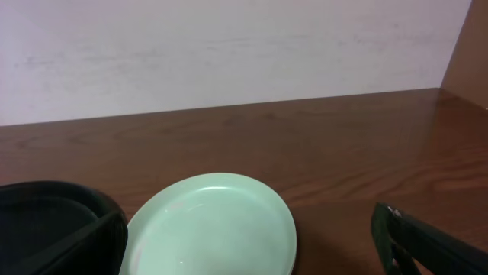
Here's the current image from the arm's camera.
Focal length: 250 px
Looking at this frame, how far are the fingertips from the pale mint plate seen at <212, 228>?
21.8 cm.
